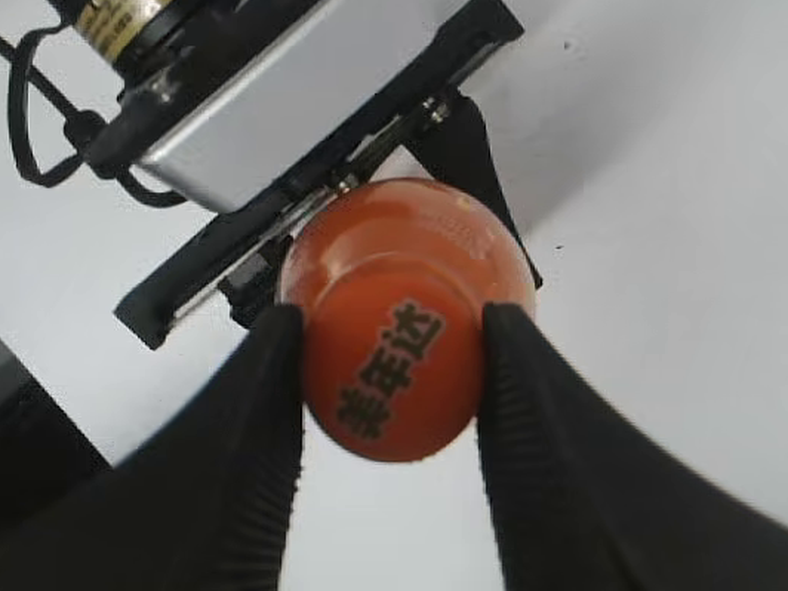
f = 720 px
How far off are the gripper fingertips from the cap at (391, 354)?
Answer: Around 1.6 cm
